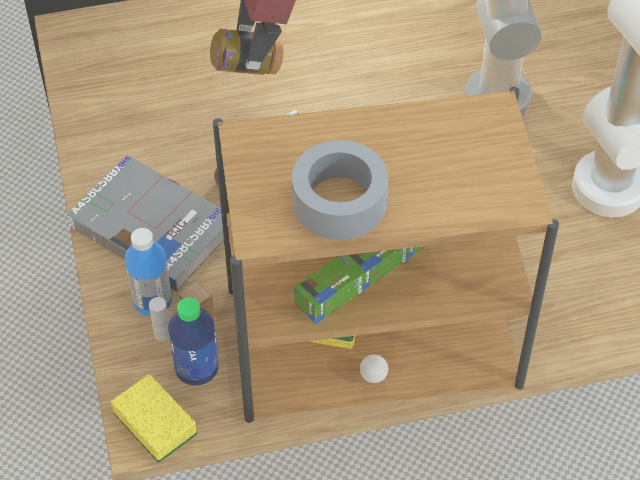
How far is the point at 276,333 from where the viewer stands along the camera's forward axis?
1.869 meters

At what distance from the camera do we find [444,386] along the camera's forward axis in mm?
2032

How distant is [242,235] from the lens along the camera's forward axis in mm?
1736

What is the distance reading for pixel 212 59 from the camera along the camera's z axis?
216.5 centimetres

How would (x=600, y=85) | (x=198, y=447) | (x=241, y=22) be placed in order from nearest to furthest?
1. (x=198, y=447)
2. (x=241, y=22)
3. (x=600, y=85)

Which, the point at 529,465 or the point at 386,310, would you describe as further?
the point at 529,465

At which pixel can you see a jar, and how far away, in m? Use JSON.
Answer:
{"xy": [237, 53], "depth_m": 2.135}

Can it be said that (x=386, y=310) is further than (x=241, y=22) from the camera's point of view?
No

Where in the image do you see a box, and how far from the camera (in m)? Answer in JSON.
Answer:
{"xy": [345, 280], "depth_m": 1.870}

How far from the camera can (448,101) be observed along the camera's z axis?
1.861 m

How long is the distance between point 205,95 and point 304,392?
59.3cm

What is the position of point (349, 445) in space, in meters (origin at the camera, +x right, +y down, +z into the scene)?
(0.057, 0.400, 2.823)

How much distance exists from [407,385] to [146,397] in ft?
1.193

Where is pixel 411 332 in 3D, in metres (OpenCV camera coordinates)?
(0.131, 0.133, 2.085)

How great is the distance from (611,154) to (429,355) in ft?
1.306

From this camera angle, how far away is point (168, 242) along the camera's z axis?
2.163 metres

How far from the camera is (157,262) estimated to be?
6.678 ft

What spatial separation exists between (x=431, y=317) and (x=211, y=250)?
44.0 centimetres

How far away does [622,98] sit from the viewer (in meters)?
2.051
